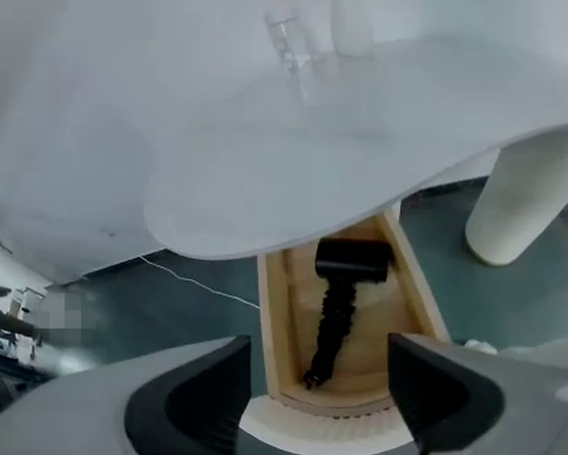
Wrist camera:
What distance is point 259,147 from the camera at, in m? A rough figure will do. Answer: Approx. 0.28m
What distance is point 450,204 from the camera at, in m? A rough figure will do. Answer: Approx. 0.89m
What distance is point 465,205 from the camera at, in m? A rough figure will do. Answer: Approx. 0.85m
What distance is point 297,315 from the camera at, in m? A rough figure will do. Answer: Approx. 0.36m
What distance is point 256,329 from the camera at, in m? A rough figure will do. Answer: Approx. 0.95m
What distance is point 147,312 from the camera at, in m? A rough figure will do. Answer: Approx. 1.30m
